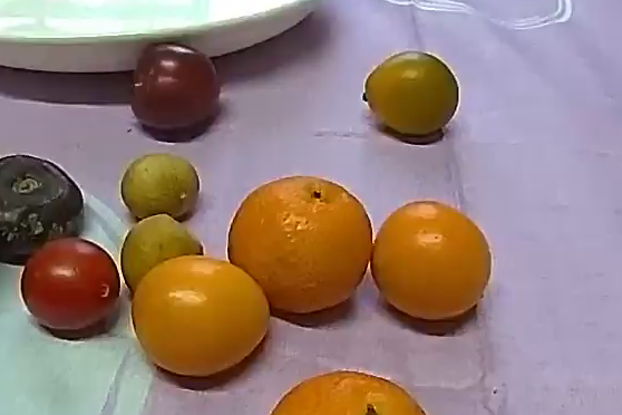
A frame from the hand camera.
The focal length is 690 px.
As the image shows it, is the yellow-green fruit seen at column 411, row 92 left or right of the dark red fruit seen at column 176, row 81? Right
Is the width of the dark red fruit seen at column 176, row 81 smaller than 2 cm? No
